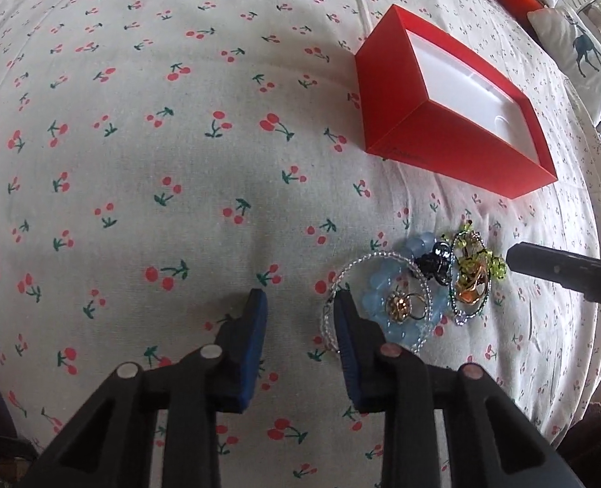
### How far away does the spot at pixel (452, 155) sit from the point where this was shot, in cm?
I'd say 15.0 cm.

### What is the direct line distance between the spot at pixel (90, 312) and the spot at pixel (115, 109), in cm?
It comes to 10.0 cm.

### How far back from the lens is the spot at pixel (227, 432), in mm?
Around 101 mm.

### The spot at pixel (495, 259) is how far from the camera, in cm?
Somewhere near 17.7 cm.

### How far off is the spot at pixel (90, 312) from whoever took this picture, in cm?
Roughly 9.4 cm from the viewpoint.

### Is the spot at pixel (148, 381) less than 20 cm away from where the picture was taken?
yes

